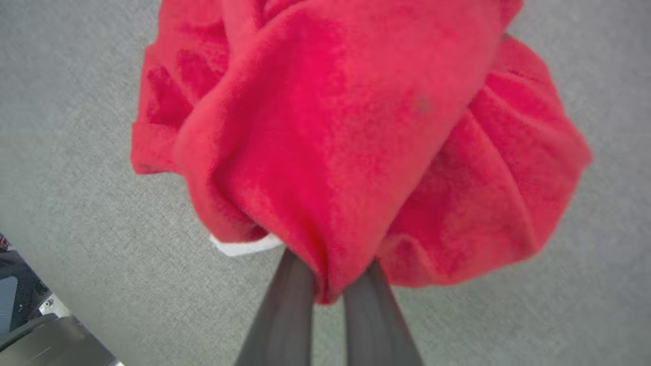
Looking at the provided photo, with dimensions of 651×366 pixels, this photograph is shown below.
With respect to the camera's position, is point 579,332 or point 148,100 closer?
point 148,100

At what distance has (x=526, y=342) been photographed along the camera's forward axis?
0.13m

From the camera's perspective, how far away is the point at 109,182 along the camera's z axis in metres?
0.13

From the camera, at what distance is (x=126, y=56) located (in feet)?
0.41

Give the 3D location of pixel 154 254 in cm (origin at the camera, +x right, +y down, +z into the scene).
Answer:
(-9.3, 4.1, 13.3)

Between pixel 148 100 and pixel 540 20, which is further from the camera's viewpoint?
pixel 540 20

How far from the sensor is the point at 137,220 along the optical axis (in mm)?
132

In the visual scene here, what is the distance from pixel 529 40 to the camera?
0.13 metres

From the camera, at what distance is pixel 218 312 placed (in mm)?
134

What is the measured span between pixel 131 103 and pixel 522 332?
0.801 feet

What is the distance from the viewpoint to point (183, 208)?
0.13m

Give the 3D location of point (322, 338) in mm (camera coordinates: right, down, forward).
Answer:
(-1, 85, 131)

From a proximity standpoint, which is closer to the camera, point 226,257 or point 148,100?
point 148,100

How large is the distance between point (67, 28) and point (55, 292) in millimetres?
155

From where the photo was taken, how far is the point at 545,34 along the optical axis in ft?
0.43

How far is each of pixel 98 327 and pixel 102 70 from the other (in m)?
0.15
